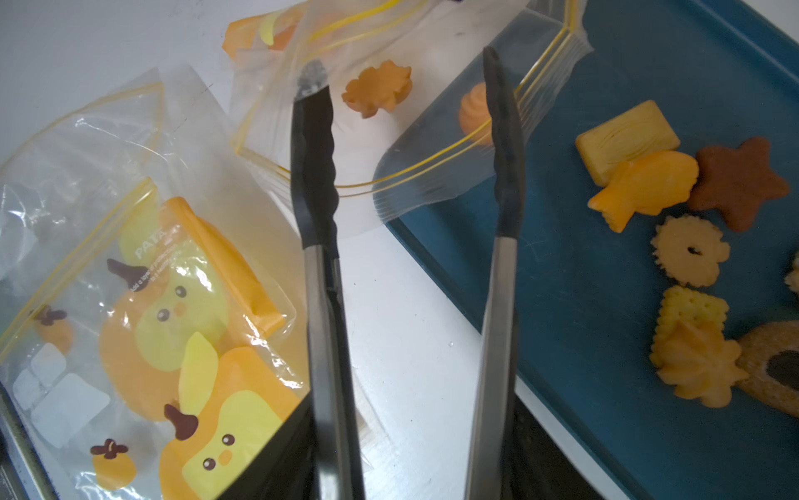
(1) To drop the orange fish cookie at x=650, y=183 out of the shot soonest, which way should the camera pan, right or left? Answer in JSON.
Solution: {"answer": "left"}
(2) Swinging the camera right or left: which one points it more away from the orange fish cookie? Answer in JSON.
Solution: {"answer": "left"}
